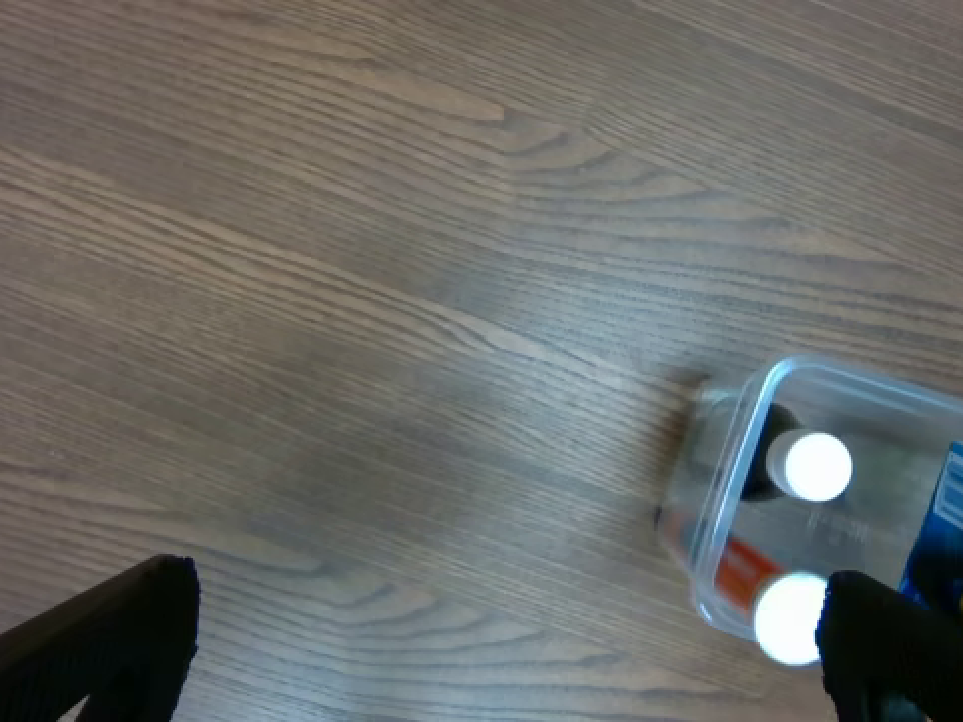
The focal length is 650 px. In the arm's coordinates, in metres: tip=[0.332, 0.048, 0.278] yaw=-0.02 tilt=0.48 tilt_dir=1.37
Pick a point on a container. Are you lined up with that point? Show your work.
Container: at (715, 524)
Where the gripper would land: (456, 430)
Gap right in the image ~ 0.115 m
Gap up in the image ~ -0.034 m
Image right, in the arm's axes = (cos(yaw), sin(yaw)) = (cos(-0.02), sin(-0.02)) = (1.000, -0.020)
Image up, in the arm's axes = (-sin(yaw), cos(yaw)) = (0.020, 1.000)
Move = gap right * image right + gap up * image up = 0.115 * (1.000, -0.020) + (-0.034) * (0.020, 1.000) = (0.114, -0.036) m
Target = tip + move = (0.332, 0.048) + (0.114, -0.036) = (0.446, 0.012) m
Distance to move = sqrt(0.114**2 + (-0.036)**2) = 0.120 m
Lined up (within 0.02 m)? 0.120 >= 0.02, so no
